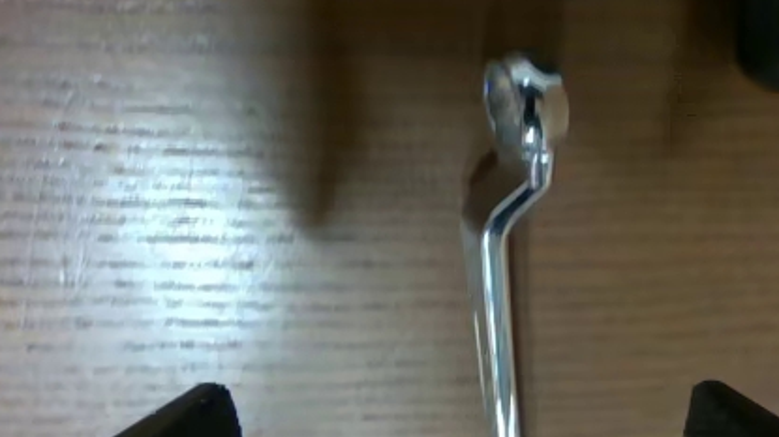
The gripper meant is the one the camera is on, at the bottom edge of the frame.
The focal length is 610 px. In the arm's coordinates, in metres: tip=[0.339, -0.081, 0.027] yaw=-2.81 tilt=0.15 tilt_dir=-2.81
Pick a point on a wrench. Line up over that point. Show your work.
Wrench: pixel (502, 342)
Where the gripper would land: (424, 295)
Offset right in the picture ≈ 0.017 m
Offset up in the picture ≈ -0.012 m
Picture right, in the arm's axes = (cos(yaw), sin(yaw)) = (cos(-2.81), sin(-2.81)) = (-0.946, -0.326)
Picture up, in the arm's axes = (-sin(yaw), cos(yaw)) = (0.326, -0.946)
Move = offset right * picture right + offset up * picture up = 0.017 * (-0.946, -0.326) + (-0.012) * (0.326, -0.946) = (-0.020, 0.006) m
New position = tip + move = (0.339, -0.081) + (-0.020, 0.006) = (0.319, -0.075) m
Length of the move = sqrt((-0.020)^2 + 0.006^2) = 0.021 m
Lined up to begin with (within 0.02 m)? 0.021 >= 0.02, so no
